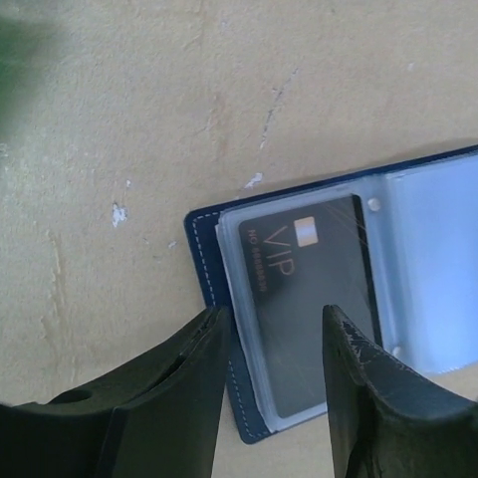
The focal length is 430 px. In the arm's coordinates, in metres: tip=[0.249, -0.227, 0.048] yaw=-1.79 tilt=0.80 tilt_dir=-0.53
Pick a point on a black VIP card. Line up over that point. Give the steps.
Black VIP card: pixel (307, 256)
Going straight down, the gripper lands at: (260, 302)
Offset right in the picture: about 0.020 m
Offset up in the picture: about 0.018 m
Picture right, in the arm's axes = (cos(yaw), sin(yaw)) = (cos(-1.79), sin(-1.79)) = (-0.217, -0.976)
Picture up, in the arm's axes = (-sin(yaw), cos(yaw)) = (0.976, -0.217)
Move = offset right * picture right + offset up * picture up = 0.020 * (-0.217, -0.976) + 0.018 * (0.976, -0.217) = (0.013, -0.023) m
New position = tip + move = (0.249, -0.227) + (0.013, -0.023) = (0.262, -0.250) m
Length of the move = sqrt(0.013^2 + (-0.023)^2) = 0.026 m
Lined up before the move (within 0.02 m)? 0.026 >= 0.02, so no
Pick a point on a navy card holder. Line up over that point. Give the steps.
Navy card holder: pixel (400, 241)
Going straight down, the gripper lands at: (260, 302)
Offset right in the picture: about 0.062 m
Offset up in the picture: about 0.023 m
Picture right, in the arm's axes = (cos(yaw), sin(yaw)) = (cos(-1.79), sin(-1.79)) = (-0.217, -0.976)
Picture up, in the arm's axes = (-sin(yaw), cos(yaw)) = (0.976, -0.217)
Move = offset right * picture right + offset up * picture up = 0.062 * (-0.217, -0.976) + 0.023 * (0.976, -0.217) = (0.009, -0.066) m
New position = tip + move = (0.249, -0.227) + (0.009, -0.066) = (0.258, -0.293) m
Length of the move = sqrt(0.009^2 + (-0.066)^2) = 0.067 m
Lined up before the move (within 0.02 m)? 0.067 >= 0.02, so no
